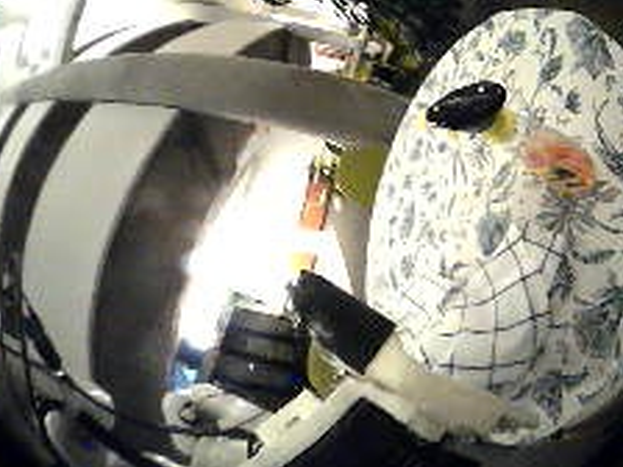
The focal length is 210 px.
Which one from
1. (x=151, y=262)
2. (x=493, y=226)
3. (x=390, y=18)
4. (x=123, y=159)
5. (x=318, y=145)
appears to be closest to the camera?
(x=493, y=226)

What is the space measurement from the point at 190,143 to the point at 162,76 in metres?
0.774

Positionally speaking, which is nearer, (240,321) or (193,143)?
(193,143)

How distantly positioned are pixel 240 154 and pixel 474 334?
12.252ft

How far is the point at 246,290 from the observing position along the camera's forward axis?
433.5 cm

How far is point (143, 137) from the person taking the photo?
4.788 feet

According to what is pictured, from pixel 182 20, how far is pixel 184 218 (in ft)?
14.661

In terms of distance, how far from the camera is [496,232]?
284mm

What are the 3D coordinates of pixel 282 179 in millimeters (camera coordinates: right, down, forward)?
(-681, -1239, 4732)

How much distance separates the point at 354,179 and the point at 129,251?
210.6 centimetres

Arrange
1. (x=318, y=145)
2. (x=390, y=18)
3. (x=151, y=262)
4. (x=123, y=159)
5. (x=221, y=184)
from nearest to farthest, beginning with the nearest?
(x=390, y=18), (x=123, y=159), (x=151, y=262), (x=221, y=184), (x=318, y=145)

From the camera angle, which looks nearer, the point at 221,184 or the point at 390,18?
the point at 390,18

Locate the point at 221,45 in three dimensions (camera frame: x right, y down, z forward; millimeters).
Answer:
(-1333, -2606, 2092)

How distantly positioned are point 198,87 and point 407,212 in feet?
6.599

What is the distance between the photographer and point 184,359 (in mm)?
3266

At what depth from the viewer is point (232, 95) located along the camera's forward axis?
153.1 cm

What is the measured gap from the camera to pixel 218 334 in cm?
347.2

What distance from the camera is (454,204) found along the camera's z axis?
0.401 m

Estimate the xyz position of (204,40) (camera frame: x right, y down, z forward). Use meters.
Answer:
(-1.681, -2.839, 2.106)

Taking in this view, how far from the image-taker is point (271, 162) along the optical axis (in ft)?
15.003

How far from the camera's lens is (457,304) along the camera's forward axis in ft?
1.052

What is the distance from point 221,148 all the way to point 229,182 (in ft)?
2.492

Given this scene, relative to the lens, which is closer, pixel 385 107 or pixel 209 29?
pixel 385 107
